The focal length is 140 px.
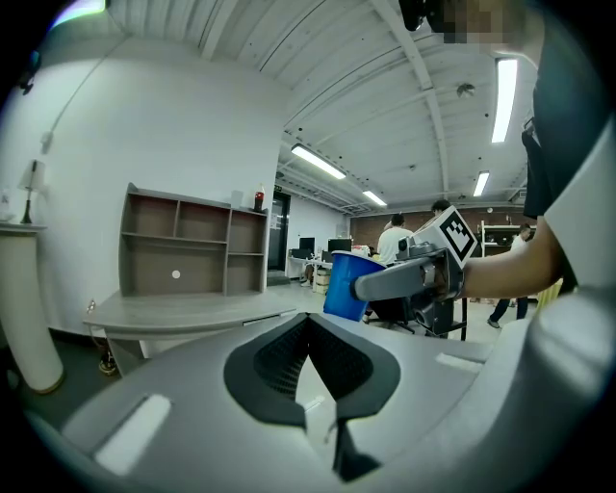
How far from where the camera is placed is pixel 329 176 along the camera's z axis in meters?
3.498

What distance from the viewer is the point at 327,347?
7.8cm

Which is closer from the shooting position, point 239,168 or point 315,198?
point 239,168

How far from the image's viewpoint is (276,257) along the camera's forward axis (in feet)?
12.999

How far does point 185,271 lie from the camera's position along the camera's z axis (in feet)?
2.487

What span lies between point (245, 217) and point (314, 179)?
10.042 ft

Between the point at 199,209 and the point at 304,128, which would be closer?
the point at 199,209

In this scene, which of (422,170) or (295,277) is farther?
(295,277)

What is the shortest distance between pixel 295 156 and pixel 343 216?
3.399 metres

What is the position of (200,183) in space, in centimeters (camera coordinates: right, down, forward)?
(-72.0, -40.7, 80.6)

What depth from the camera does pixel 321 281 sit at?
343.9cm

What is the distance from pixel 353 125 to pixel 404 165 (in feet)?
5.131

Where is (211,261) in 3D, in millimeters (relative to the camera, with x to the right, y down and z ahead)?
(-650, 118, 871)

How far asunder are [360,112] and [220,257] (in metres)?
2.432

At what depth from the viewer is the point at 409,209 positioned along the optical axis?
4.330m

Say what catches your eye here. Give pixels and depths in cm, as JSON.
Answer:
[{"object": "cup", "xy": [346, 284], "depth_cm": 15.9}]

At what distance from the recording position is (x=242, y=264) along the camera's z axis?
1011 millimetres

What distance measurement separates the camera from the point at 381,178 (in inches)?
129.63
